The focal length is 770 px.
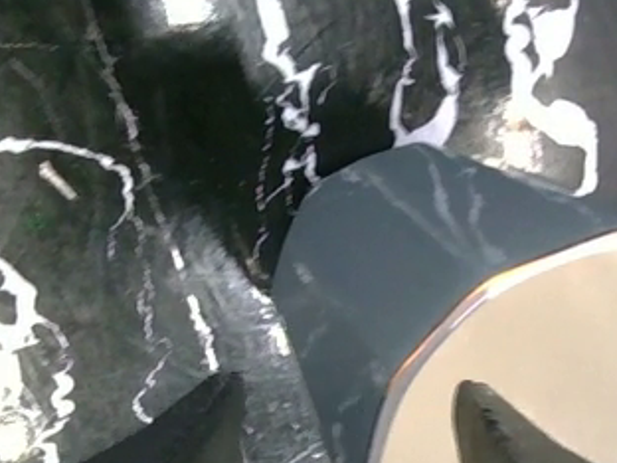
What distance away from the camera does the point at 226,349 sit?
8.97 inches

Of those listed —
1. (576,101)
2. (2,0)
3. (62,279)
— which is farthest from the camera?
(576,101)

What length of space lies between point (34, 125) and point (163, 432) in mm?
115

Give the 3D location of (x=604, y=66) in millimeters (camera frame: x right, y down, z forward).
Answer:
(88, -49, 229)

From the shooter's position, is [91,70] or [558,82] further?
[558,82]

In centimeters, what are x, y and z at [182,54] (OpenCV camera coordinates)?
(-3.1, -4.4, 20.1)

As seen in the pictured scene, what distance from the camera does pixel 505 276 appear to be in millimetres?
115

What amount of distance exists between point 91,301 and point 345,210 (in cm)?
7.7

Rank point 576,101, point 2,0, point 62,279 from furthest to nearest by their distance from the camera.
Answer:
point 576,101, point 62,279, point 2,0

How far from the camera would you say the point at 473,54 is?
0.218m

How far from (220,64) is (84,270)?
6.5cm

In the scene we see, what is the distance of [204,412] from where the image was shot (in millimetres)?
116

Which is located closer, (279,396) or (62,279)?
(62,279)

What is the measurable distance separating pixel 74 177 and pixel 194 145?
0.104 feet

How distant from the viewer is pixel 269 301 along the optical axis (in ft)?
0.742

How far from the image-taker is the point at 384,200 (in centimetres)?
17.6

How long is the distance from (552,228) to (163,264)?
0.122 meters

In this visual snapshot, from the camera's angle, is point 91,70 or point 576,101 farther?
point 576,101

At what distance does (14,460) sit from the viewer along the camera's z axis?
0.222 meters

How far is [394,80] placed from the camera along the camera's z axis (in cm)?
21.5

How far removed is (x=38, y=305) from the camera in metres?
0.211

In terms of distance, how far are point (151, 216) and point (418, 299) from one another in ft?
0.344

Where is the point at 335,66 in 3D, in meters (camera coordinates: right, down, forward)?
(0.007, -0.044, 0.210)
